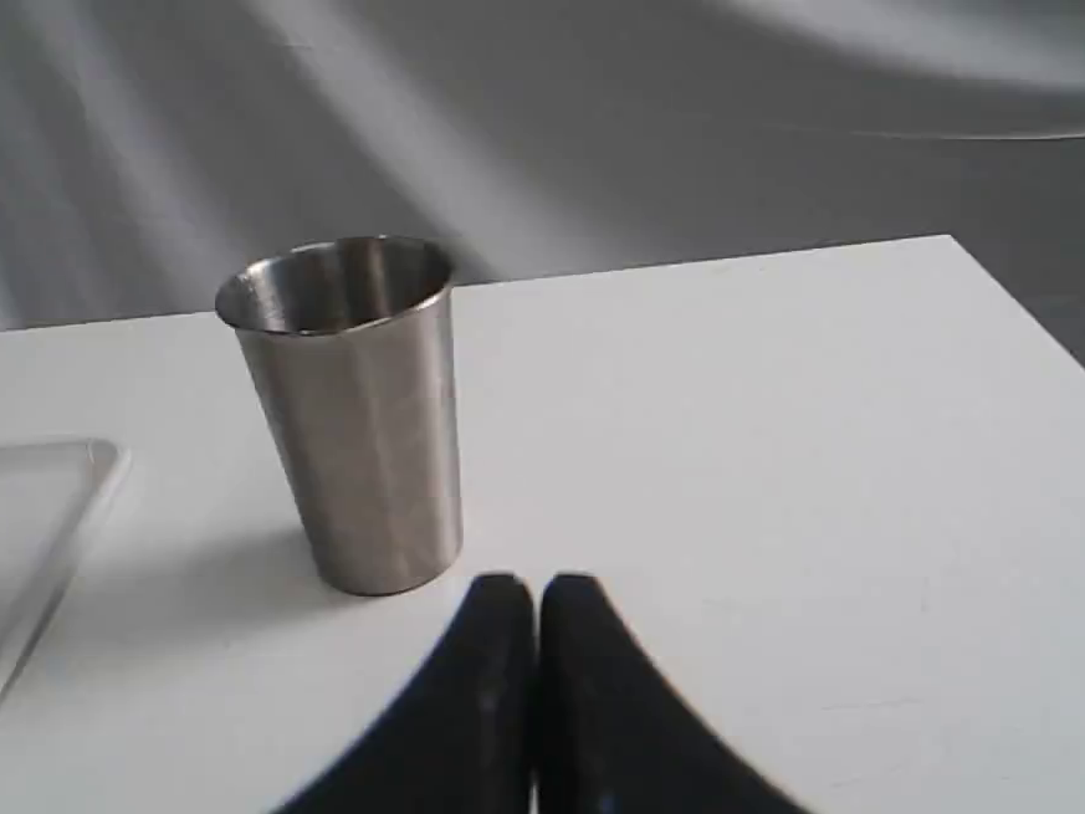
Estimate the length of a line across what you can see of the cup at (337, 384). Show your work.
Actual size ≈ 13.9 cm
Edge pixels: (333, 241), (345, 590)
Apparent size = √((345 - 333)² + (590 - 241)²) = 349 px
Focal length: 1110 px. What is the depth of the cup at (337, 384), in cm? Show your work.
Distance = focal length × actual size / apparent size = 1110 × 13.9 / 349 = 44.2 cm
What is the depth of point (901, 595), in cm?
42.6
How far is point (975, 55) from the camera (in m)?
0.920
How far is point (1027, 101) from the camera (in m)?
0.934
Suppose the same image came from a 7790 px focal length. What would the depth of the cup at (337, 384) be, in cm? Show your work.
Distance = focal length × actual size / apparent size = 7790 × 13.9 / 349 = 310.3 cm
